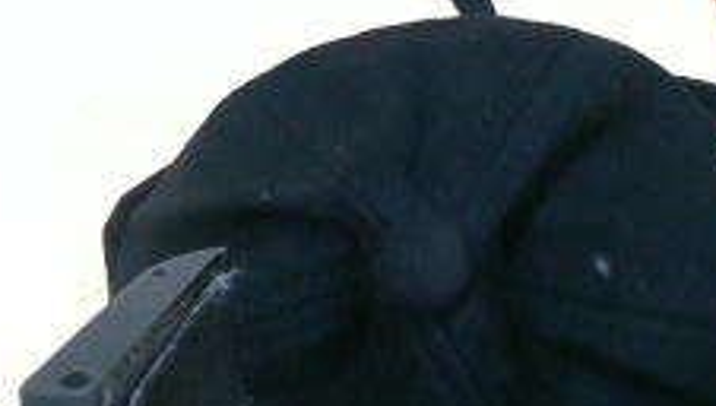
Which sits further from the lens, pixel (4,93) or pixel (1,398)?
pixel (4,93)
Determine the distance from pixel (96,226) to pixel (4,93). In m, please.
0.071
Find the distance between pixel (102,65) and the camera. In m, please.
0.276
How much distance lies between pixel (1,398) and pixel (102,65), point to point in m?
0.126
